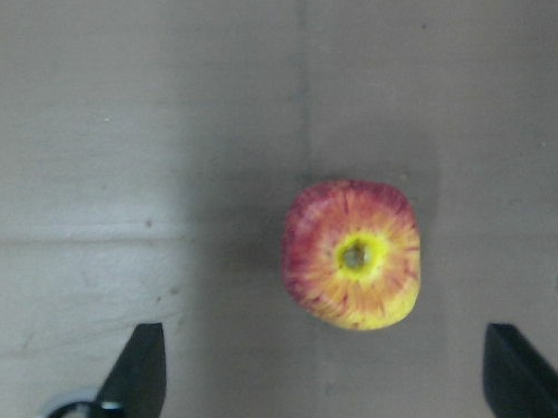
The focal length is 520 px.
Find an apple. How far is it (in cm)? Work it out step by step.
Location: (351, 240)
Edges: (351, 180), (351, 328)
Size in pixels = 328 - 180 = 148 px
Actual size ≈ 6.3 cm
Depth = focal length · actual size / size in pixels = 520 · 6.3 / 148 = 22.1 cm
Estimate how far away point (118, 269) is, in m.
0.28
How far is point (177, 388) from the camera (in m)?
0.29
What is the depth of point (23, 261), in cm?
28.7
